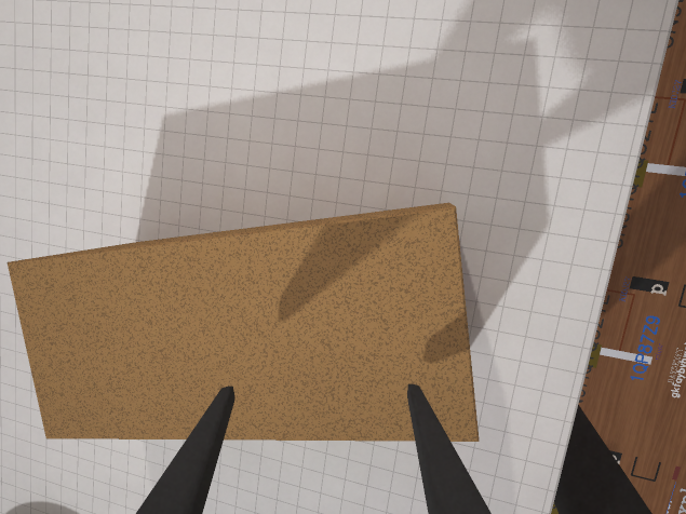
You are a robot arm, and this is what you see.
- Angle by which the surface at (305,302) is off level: 0 deg
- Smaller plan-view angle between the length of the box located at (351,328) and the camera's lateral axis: 8 deg
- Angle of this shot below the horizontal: 75 deg
